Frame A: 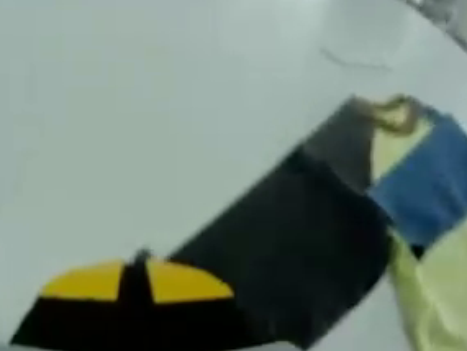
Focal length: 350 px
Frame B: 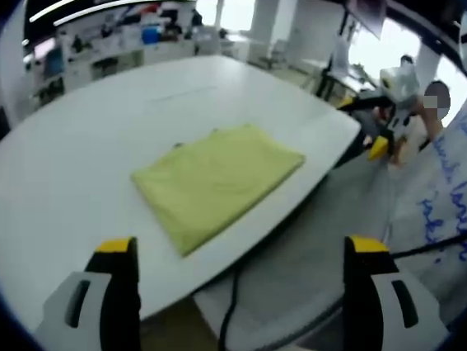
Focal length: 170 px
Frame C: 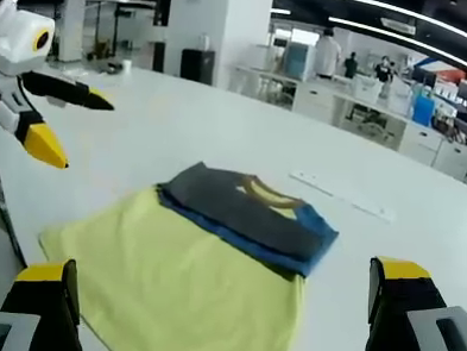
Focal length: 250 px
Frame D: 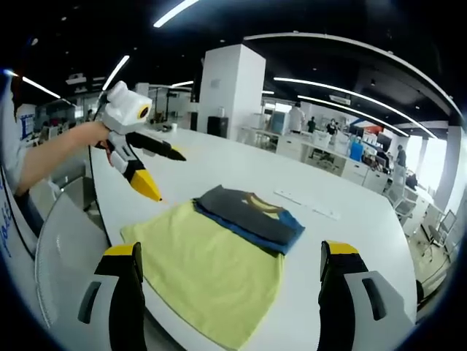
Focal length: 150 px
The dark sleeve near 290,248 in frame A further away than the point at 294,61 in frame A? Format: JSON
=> {"answer": false}
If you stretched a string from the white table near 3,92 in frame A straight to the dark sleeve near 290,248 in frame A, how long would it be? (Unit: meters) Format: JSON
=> {"answer_m": 0.293}
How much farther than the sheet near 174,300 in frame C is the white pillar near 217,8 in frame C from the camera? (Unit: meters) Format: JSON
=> {"answer_m": 2.231}
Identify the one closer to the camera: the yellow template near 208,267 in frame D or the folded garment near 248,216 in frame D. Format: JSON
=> {"answer": "yellow template"}
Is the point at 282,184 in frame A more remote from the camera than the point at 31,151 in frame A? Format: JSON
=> {"answer": true}
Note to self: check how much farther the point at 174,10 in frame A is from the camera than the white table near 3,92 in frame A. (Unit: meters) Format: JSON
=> {"answer_m": 0.207}
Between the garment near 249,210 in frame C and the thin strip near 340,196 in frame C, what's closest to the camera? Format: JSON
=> {"answer": "garment"}
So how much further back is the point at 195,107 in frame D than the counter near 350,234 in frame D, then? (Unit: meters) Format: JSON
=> {"answer_m": 3.075}
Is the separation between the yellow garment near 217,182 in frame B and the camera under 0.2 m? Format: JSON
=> {"answer": false}
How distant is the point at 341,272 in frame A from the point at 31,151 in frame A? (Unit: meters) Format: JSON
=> {"answer_m": 0.264}
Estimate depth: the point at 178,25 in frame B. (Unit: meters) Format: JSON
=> {"answer_m": 3.110}
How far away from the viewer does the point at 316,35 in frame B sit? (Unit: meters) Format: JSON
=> {"answer_m": 3.023}
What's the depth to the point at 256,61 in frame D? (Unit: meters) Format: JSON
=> {"answer_m": 2.726}
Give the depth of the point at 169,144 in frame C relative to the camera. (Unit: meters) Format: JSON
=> {"answer_m": 0.668}
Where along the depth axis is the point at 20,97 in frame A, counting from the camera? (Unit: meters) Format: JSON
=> {"answer_m": 0.277}
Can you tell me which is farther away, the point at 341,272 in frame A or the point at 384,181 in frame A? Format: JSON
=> {"answer": "point at 384,181 in frame A"}
